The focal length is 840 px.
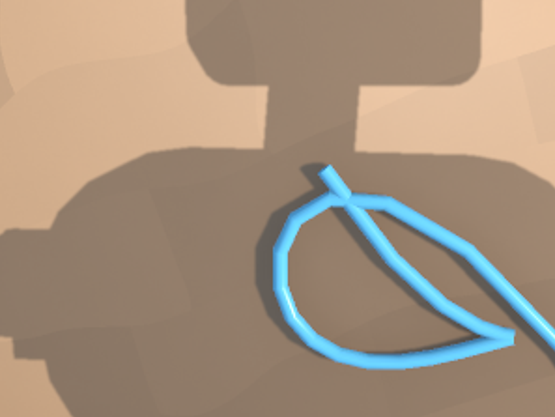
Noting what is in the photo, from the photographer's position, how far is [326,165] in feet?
0.625

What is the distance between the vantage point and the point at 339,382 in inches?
8.07

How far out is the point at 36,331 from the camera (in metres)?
0.212

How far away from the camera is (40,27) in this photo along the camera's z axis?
0.626 ft

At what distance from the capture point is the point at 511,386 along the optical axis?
199mm

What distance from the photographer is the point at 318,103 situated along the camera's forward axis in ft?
0.613

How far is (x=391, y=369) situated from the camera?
0.653 feet
